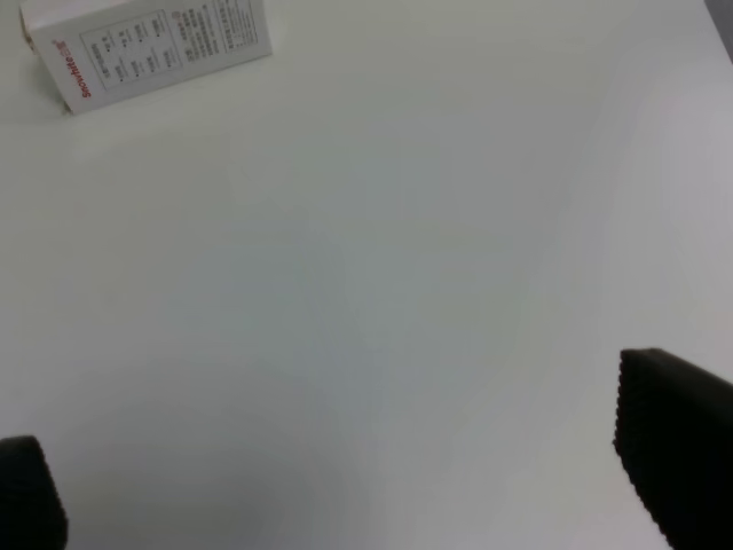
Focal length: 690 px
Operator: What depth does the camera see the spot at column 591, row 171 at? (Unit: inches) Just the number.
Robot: 15.9
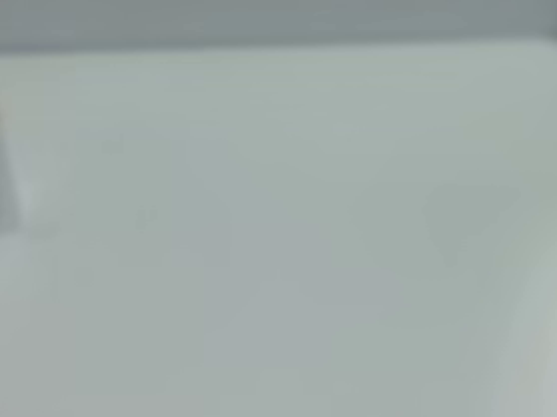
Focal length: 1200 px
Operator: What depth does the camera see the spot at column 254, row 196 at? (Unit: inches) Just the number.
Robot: 23.8
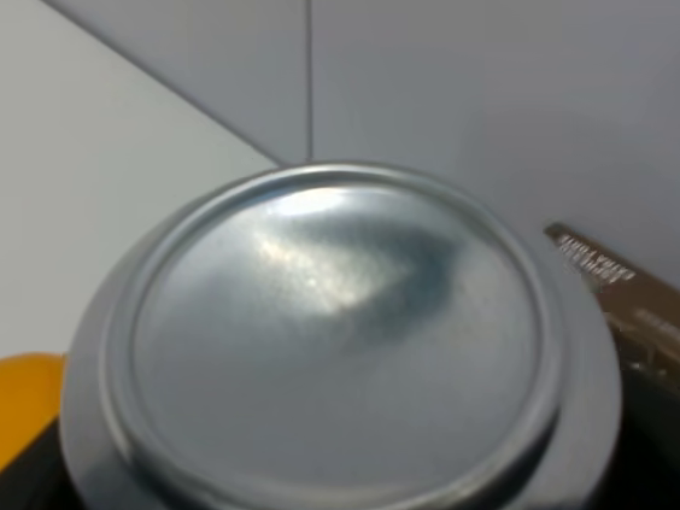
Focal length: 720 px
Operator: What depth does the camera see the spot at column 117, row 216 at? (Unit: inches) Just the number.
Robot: 13.6
